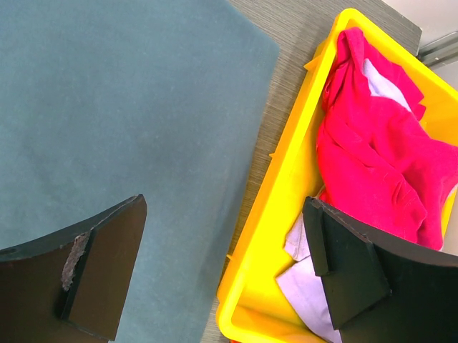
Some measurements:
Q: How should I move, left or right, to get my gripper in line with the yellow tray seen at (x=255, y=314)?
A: Right.
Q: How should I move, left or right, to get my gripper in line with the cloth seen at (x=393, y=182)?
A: Right.
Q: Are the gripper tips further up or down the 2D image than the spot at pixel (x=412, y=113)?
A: Down.
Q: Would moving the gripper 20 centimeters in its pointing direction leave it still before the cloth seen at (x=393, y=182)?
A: Nope.
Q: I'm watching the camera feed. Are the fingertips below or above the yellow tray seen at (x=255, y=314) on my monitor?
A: Above.
